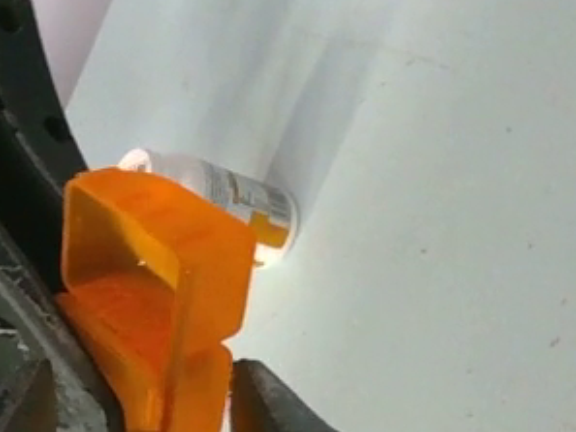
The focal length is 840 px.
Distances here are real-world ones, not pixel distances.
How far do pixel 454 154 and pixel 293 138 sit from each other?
119 millimetres

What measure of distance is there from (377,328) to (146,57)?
1.129 ft

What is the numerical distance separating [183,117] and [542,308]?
0.321 meters

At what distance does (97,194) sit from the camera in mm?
165

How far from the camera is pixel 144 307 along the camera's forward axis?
0.562 feet

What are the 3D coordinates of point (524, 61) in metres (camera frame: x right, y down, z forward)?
(0.108, -0.072, 0.422)

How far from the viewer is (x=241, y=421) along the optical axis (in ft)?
0.416

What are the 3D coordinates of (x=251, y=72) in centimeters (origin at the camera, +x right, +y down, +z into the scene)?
(-2.7, -9.6, 57.1)

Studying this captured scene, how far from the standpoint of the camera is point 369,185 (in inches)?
18.52

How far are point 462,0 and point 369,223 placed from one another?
0.405 ft

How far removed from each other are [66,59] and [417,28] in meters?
0.418

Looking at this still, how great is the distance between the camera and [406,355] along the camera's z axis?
42.2cm

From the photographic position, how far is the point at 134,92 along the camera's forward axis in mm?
675

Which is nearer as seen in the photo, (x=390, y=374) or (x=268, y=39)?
(x=390, y=374)

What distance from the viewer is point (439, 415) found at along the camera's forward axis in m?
0.400

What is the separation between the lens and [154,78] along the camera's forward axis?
661 millimetres

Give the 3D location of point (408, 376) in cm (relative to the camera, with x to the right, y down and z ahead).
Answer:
(5.7, 7.9, 41.9)

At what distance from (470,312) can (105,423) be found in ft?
0.874

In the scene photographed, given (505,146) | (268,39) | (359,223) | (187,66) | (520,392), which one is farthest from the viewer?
(187,66)

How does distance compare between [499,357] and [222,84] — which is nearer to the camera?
[499,357]

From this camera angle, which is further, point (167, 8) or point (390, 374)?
point (167, 8)

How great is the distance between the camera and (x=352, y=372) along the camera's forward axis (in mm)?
444

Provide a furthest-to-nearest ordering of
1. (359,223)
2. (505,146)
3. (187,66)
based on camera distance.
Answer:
(187,66) → (359,223) → (505,146)
